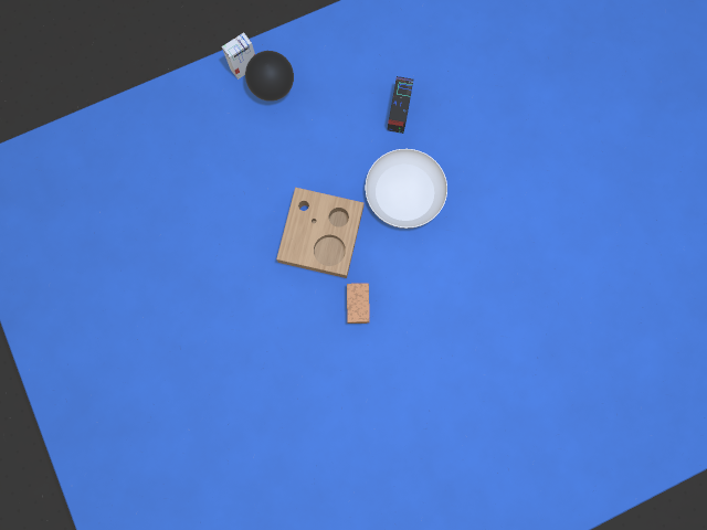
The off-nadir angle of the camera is 10 degrees.
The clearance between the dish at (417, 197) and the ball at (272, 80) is 155 mm.
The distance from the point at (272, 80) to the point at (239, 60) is 64 mm.
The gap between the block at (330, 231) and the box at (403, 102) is 117 mm.
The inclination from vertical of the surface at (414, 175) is 90 degrees.
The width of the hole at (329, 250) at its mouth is 42 mm.
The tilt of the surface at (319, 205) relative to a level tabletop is 0 degrees.
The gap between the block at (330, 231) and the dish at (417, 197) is 6 mm.
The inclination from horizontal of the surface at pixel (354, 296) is 0 degrees.
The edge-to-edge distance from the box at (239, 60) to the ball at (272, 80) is 6 mm.
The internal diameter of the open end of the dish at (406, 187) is 109 mm.
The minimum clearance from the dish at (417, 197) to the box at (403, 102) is 31 mm.
